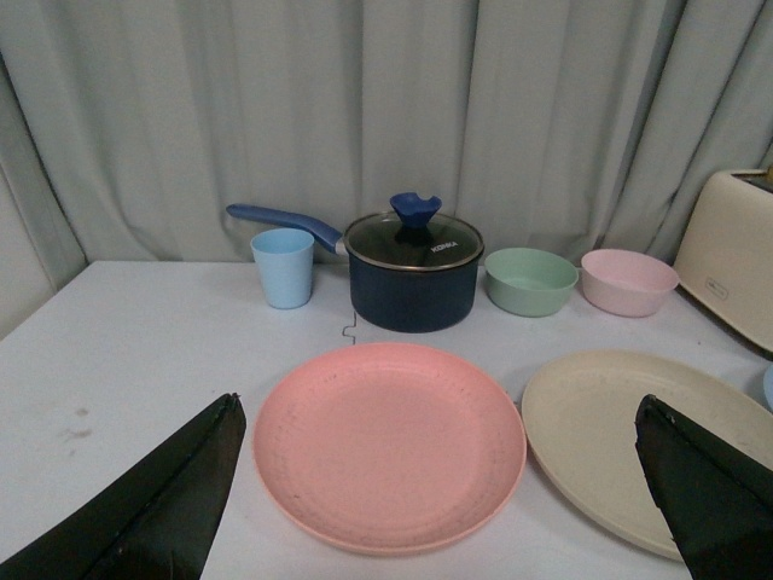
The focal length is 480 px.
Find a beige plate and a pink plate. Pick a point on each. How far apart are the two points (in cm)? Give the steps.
Beige plate: at (583, 398), depth ≈ 47.0 cm
Pink plate: at (390, 444), depth ≈ 42.8 cm
Offset across the image ≈ 19.2 cm
Depth offset = 47.0 − 42.8 = 4.2 cm
Distance = √(offset across the image² + depth offset²) = √(19.2² + 4.2²) = 19.7 cm
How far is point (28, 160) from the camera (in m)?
0.592
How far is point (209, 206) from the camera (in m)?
0.647
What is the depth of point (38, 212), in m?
0.611
